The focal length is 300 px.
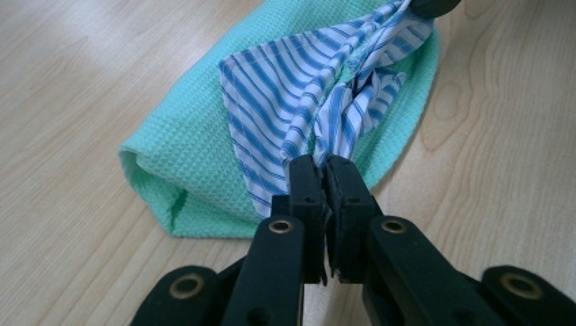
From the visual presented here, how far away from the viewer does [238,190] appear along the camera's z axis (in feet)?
0.373

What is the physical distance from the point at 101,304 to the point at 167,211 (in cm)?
5.0

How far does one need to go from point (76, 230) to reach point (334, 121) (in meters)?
0.144

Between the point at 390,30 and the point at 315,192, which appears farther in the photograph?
the point at 390,30

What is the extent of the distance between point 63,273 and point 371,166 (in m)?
0.159

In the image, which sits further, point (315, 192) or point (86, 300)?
point (86, 300)

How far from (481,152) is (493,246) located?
4.3 cm

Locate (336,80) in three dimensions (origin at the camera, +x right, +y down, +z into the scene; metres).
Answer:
(0.023, -0.040, 0.143)

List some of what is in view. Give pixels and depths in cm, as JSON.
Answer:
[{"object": "green towel", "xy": [184, 156], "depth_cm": 12.5}, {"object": "striped cloth", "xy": [319, 82], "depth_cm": 14.2}]

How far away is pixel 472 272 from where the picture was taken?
112 mm

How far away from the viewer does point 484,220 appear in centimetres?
12.0

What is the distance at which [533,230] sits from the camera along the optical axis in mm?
115

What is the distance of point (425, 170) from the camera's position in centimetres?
13.5

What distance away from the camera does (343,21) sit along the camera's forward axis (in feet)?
0.578

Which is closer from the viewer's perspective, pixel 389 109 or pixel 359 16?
pixel 389 109

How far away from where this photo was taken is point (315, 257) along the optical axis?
0.259 feet

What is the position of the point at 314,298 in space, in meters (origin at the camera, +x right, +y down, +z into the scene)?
(0.010, 0.054, 0.118)

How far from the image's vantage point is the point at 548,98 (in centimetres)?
14.0
